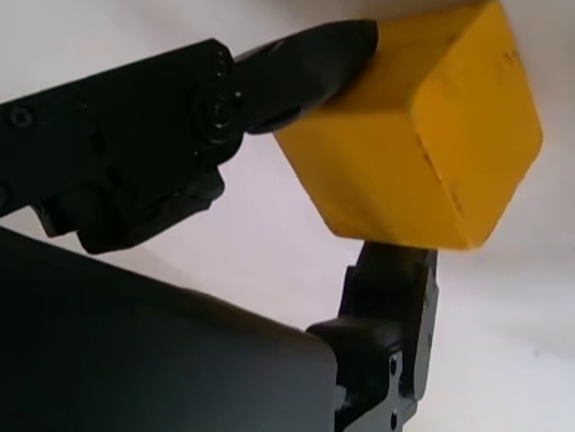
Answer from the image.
**How far away does pixel (565, 389) sit from the point where this was shot?
a. 34 cm
b. 48 cm
c. 68 cm
d. 95 cm**
a. 34 cm

**Which of the two, pixel (215, 33) or pixel (506, 376), is further from the camera?
a. pixel (506, 376)
b. pixel (215, 33)**
a. pixel (506, 376)

**Guess how far pixel (522, 218) is from the lens.
a. 38 cm
b. 65 cm
c. 22 cm
d. 13 cm**
c. 22 cm

**Which of pixel (215, 249) and pixel (289, 238) is the camera farther from?
a. pixel (289, 238)
b. pixel (215, 249)**
b. pixel (215, 249)

**Check whether the distance from the camera to pixel (445, 37) exceeds 5 cm.
a. Yes
b. No**
a. Yes

**Please estimate how far pixel (506, 376) lies from pixel (215, 33).
a. 29 cm
b. 59 cm**
a. 29 cm

